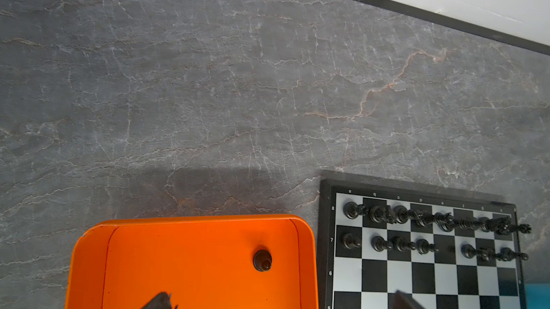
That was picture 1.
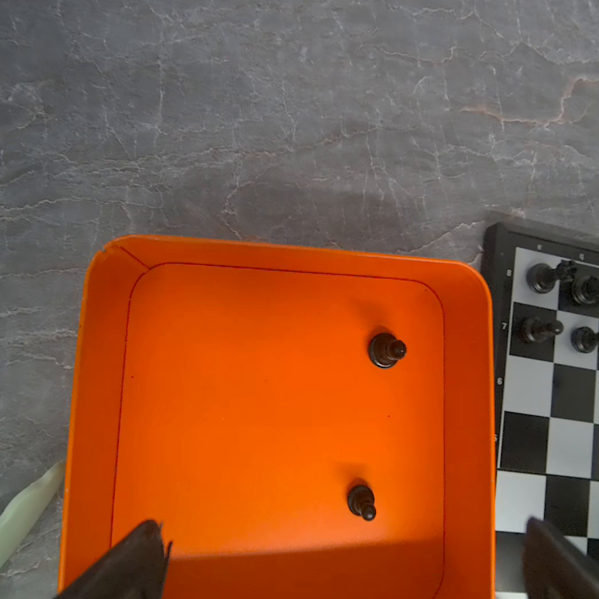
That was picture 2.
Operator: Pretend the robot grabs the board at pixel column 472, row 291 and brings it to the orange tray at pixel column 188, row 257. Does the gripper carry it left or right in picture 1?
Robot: left
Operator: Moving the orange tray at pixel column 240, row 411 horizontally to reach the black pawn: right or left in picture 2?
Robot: right
